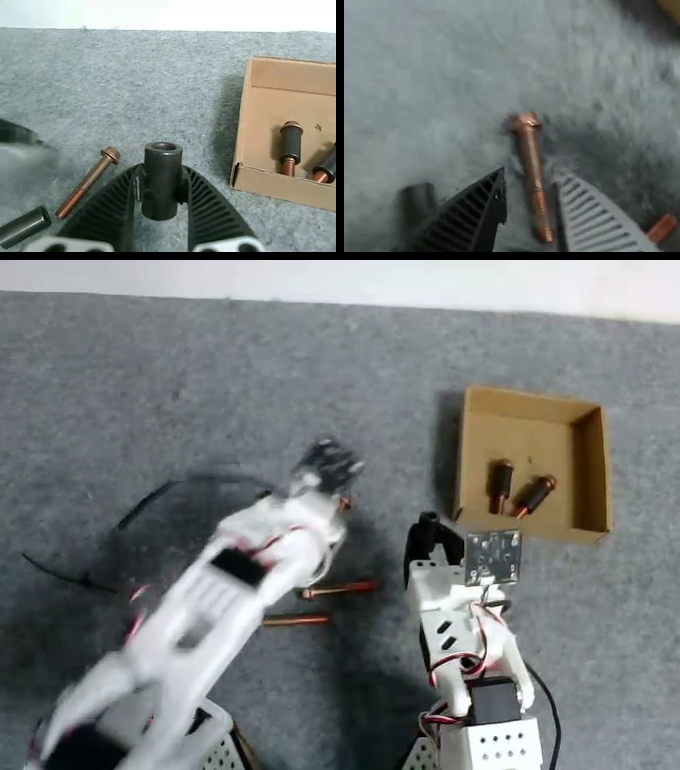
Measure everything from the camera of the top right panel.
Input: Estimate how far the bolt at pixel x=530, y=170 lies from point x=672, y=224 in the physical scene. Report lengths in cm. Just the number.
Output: 8.2
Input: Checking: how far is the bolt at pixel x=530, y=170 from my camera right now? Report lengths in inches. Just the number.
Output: 8.0
